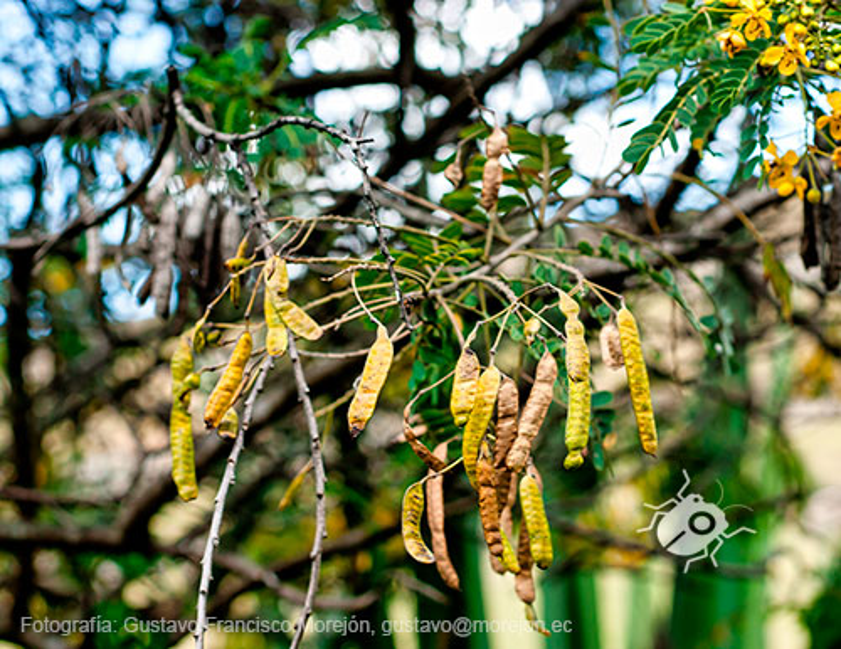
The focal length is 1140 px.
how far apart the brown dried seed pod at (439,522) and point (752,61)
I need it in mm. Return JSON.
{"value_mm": 361}
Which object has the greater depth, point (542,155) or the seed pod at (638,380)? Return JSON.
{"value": "point (542,155)"}
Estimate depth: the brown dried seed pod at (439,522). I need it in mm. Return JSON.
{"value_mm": 697}
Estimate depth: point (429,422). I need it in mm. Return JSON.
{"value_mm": 828}
